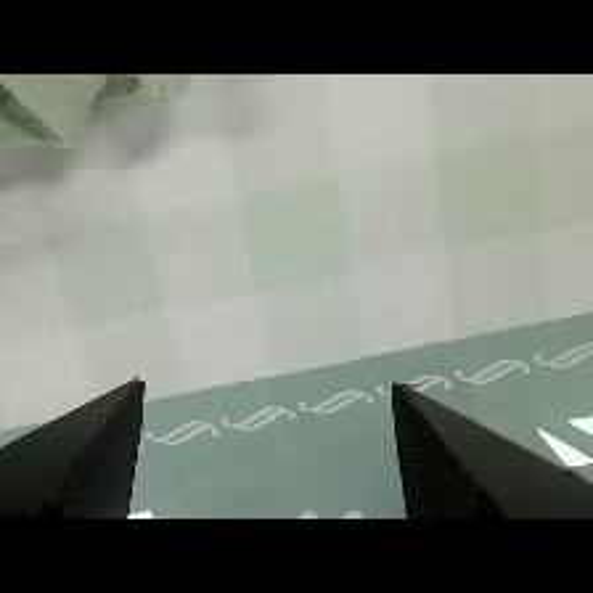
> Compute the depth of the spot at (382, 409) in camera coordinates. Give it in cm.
~28.5 cm
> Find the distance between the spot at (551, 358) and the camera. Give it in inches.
~11.0 in
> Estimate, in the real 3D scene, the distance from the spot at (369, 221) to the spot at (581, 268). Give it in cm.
~9.2 cm
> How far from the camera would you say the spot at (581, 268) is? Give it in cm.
~26.5 cm
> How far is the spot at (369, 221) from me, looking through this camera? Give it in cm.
~25.7 cm
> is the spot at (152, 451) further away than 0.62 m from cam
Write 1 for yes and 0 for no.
0
